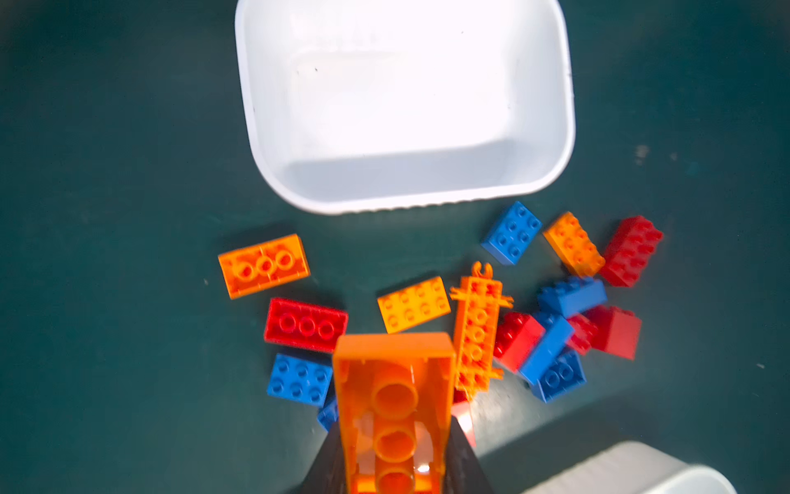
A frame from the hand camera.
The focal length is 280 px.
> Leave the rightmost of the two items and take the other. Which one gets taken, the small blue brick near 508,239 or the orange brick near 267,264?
the orange brick
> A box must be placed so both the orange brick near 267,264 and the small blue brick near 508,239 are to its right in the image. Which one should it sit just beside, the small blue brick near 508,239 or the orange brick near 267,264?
the orange brick
